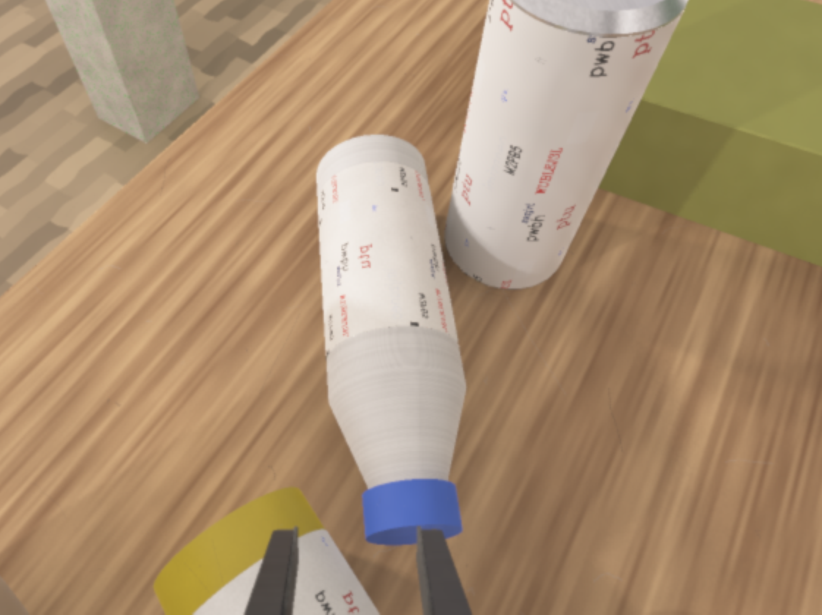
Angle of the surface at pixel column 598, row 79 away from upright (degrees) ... 0
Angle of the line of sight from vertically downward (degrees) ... 30
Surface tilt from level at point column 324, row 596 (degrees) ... 35
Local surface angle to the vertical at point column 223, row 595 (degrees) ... 73
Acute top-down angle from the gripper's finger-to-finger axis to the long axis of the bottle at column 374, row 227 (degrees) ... 86
